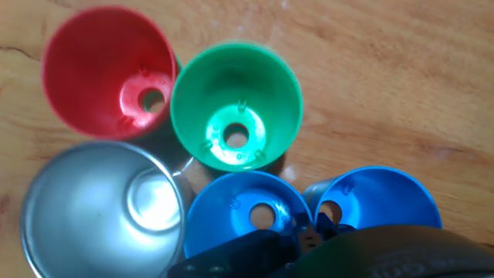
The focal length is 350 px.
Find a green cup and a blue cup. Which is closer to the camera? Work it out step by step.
Green cup: at (237, 93), depth ≈ 28.4 cm
Blue cup: at (380, 196), depth ≈ 24.5 cm
Depths: 24.5 < 28.4
Closer: blue cup
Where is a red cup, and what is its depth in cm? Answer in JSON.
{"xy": [110, 66], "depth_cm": 26.2}
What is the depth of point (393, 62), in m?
0.34
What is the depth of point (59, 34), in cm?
20.2
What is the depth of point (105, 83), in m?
0.27
